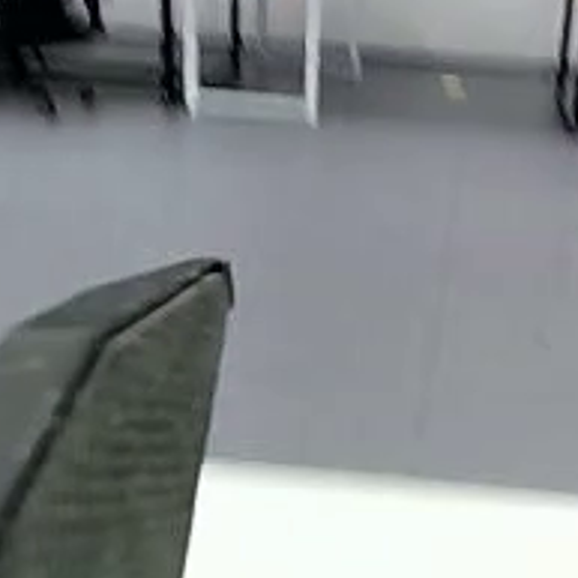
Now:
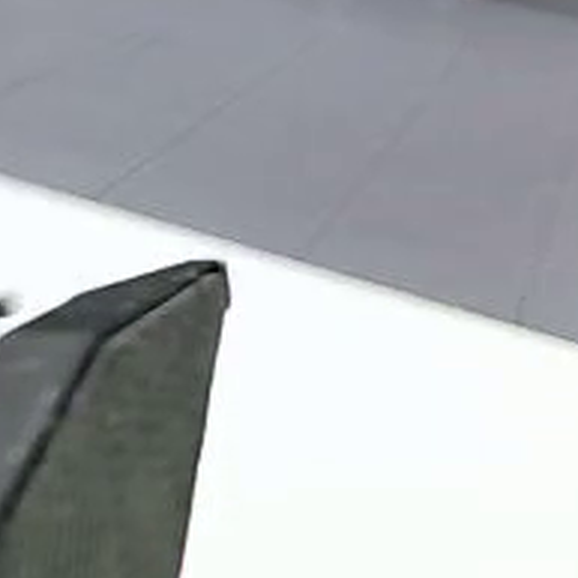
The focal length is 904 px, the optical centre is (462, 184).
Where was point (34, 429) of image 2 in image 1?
on the gripper
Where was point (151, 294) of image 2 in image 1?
on the gripper
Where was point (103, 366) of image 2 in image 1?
on the gripper
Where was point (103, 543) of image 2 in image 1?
on the gripper
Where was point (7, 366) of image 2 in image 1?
on the gripper
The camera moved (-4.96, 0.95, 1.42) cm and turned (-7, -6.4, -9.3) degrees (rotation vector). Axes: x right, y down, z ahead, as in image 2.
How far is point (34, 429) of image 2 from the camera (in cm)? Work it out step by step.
Match in image 1: it moves with the camera, so can't triangulate
Depth ≈ 6.5 cm
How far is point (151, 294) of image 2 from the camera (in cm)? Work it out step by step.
Match in image 1: it moves with the camera, so can't triangulate
Depth ≈ 8.6 cm
